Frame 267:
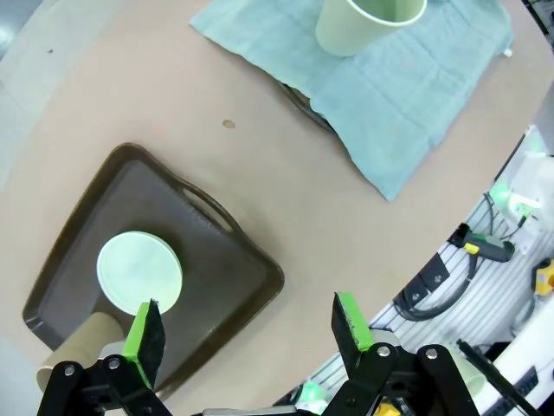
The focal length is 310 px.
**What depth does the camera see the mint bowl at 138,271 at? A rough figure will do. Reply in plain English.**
The mint bowl at 138,271 sits about 37 centimeters away.

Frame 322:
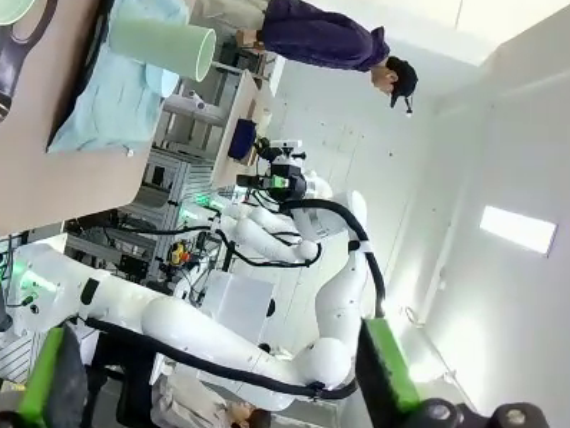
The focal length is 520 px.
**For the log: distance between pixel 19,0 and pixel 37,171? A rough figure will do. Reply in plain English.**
They're about 32 centimeters apart.

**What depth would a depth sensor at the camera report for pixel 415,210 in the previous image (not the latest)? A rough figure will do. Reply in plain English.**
Close to 43 centimeters.

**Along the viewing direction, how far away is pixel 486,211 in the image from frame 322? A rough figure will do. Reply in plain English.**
That's 347 centimeters.

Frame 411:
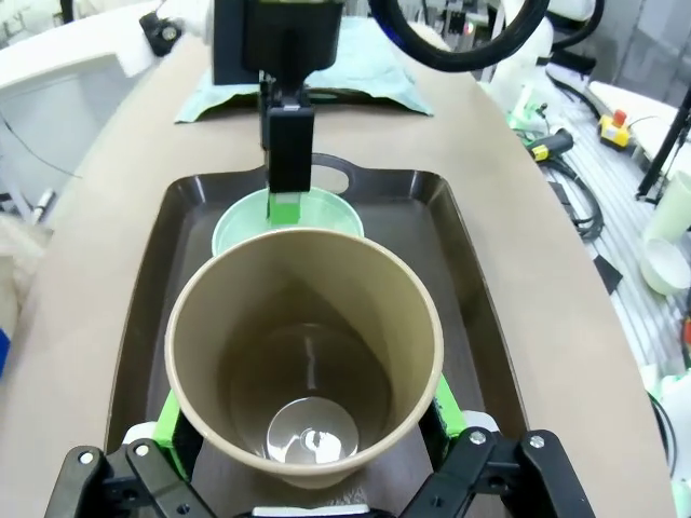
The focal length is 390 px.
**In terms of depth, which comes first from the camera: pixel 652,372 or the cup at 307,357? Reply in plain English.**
The cup at 307,357.

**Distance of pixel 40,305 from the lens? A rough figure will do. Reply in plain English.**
The camera is 30 centimeters from pixel 40,305.

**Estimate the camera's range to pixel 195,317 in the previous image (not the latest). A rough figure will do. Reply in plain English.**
That's 99 centimeters.

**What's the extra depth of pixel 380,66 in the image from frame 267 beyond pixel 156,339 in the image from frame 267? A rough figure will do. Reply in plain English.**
Looks like 25 centimeters.

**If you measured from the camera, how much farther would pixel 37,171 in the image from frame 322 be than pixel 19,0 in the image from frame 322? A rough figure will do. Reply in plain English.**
26 centimeters more distance.

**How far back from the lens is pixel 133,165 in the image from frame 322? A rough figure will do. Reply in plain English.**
Looks like 112 centimeters.

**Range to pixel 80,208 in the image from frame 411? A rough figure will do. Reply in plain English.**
Somewhere near 39 centimeters.

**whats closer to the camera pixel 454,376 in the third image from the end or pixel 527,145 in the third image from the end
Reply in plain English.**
It's pixel 454,376 in the third image from the end.

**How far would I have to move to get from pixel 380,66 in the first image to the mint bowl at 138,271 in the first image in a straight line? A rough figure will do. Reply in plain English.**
Estimated: 41 centimeters.

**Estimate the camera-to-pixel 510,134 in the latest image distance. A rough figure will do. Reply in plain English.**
Approximately 51 centimeters.

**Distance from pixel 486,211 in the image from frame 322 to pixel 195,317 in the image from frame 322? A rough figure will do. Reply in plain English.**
Estimated: 295 centimeters.

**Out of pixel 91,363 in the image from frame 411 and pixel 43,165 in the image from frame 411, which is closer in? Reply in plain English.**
Closer: pixel 91,363 in the image from frame 411

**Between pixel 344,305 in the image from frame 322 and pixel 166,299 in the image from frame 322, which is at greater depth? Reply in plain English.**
I'd go with pixel 344,305 in the image from frame 322.

